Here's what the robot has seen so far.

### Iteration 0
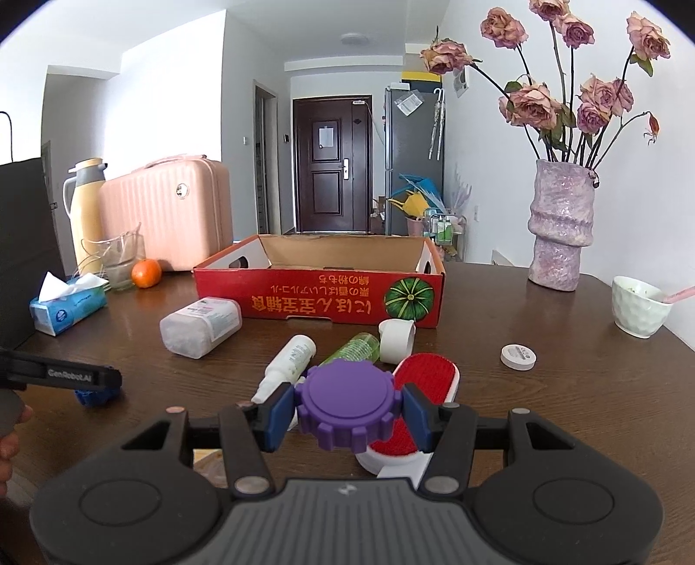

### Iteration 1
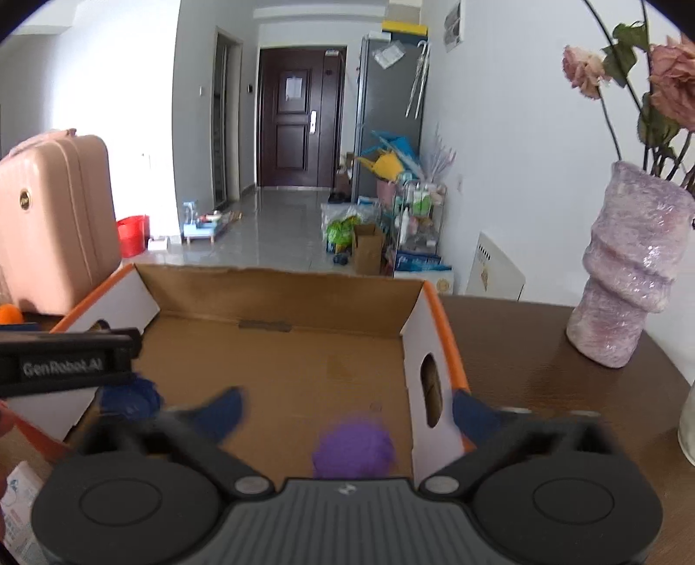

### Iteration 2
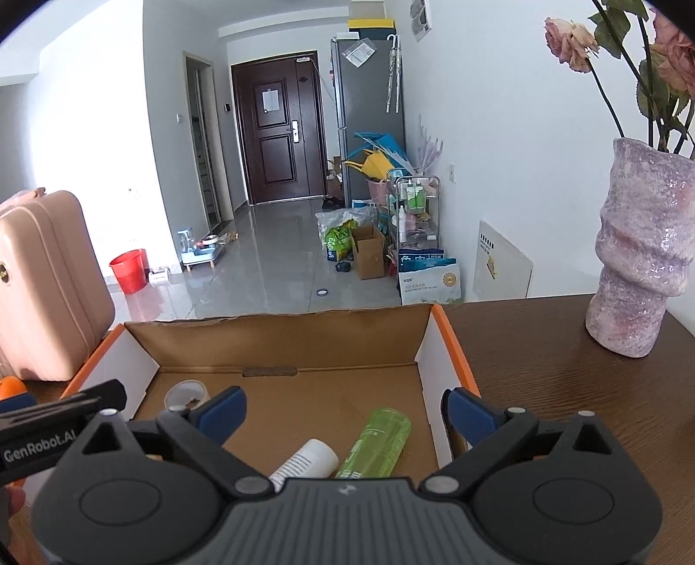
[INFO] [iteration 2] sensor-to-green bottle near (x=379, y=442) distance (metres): 0.21
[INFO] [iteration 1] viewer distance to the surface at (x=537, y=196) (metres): 0.81
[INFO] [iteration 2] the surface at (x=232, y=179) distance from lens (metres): 3.64
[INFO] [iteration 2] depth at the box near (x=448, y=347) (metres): 0.23
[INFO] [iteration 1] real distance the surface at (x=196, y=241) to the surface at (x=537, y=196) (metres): 2.58
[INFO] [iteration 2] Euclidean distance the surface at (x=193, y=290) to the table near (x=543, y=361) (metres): 2.38
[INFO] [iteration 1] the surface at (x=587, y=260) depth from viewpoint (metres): 0.31
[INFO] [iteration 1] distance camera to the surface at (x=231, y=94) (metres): 2.95
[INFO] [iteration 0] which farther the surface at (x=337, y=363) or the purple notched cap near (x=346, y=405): surface at (x=337, y=363)
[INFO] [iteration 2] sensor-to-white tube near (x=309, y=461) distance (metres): 0.20
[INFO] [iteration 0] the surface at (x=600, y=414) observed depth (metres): 0.22
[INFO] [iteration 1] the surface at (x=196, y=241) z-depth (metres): 2.54
